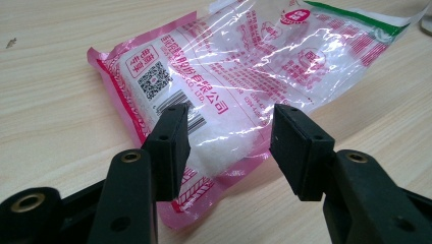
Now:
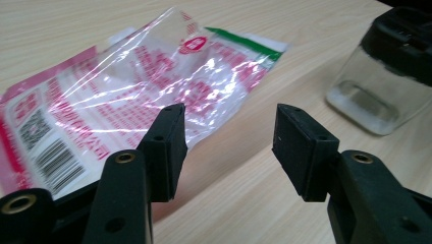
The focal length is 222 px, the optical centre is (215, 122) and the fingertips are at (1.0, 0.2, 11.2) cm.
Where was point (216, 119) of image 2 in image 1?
[328, 90]
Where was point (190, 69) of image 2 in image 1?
[295, 39]
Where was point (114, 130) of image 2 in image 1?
[232, 88]
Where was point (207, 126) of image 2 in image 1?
[319, 96]
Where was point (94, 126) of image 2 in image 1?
[212, 82]
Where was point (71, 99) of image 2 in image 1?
[188, 55]
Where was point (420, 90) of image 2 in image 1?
out of view
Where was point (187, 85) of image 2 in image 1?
[296, 54]
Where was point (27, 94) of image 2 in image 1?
[140, 49]
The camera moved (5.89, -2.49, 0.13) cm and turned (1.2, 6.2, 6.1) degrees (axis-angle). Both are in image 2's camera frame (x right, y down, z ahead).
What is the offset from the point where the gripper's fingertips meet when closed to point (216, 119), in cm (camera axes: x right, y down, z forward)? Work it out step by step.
Same point in image 1: (328, 90)
Lens distortion: small
Corrected for the turn = (328, 90) rotated by (-1.2, -6.2, -6.1) degrees = (295, 86)
Shift in x = 295 − 216 = 79 px
Pixels from centre = 295 − 215 = 80 px
Depth = (focal length × move right − pixels from centre × move ahead) ÷ shift = (222 × 5.89 − 80 × 0.13) ÷ 79 = (1307.58 − 10.4) ÷ 79 = 1297.18 ÷ 79 = 16.4 cm
Right of the camera = (x − centre x) × depth ÷ focal length = (216 − 215) × 16.4 ÷ 222 = 0.1 cm
Down from the camera = (y − centre y) × depth ÷ focal length = (119 − 122) × 16.4 ÷ 222 = -0.2 cm
Offset = (right, down, depth) − fingertips = (0.1, -0.2, 16.4) − (1.0, 0.2, 11.2) = (-0.9, -0.4, 5.2) cm
If I closed now, would that point be between the fingertips? no
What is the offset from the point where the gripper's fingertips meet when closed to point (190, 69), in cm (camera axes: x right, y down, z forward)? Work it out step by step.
Same point in image 1: (295, 39)
Lens distortion: small
Corrected for the turn = (295, 39) rotated by (-1.2, -6.2, -6.1) degrees = (260, 40)
Shift in x = 260 − 190 = 70 px
Pixels from centre = 260 − 215 = 45 px
Depth = (focal length × move right − pixels from centre × move ahead) ÷ shift = (222 × 5.89 − 45 × 0.13) ÷ 70 = (1307.58 − 5.85) ÷ 70 = 1301.73 ÷ 70 = 18.6 cm
Right of the camera = (x − centre x) × depth ÷ focal length = (190 − 215) × 18.6 ÷ 222 = -2.1 cm
Down from the camera = (y − centre y) × depth ÷ focal length = (69 − 122) × 18.6 ÷ 222 = -4.4 cm
Offset = (right, down, depth) − fingertips = (-2.1, -4.4, 18.6) − (1.0, 0.2, 11.2) = (-3.1, -4.6, 7.4) cm
If I closed now, would that point be between the fingertips? no
